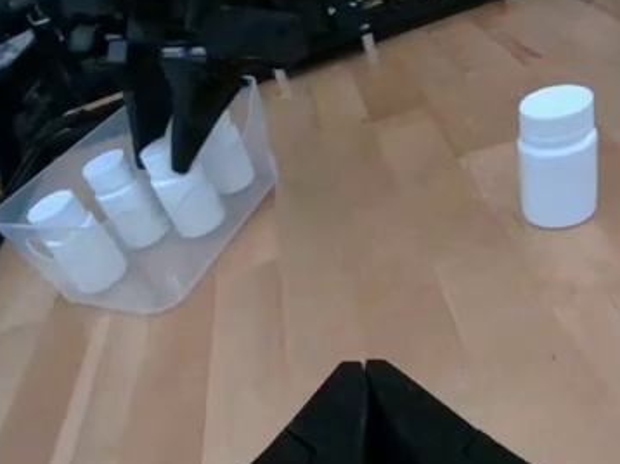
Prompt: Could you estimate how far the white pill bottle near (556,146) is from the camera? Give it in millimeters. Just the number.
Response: 291

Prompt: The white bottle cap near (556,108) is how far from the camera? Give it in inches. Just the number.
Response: 11.3

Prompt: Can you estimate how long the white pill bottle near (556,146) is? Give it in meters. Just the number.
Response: 0.077

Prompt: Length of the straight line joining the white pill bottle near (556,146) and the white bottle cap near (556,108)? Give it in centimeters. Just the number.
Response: 1.9

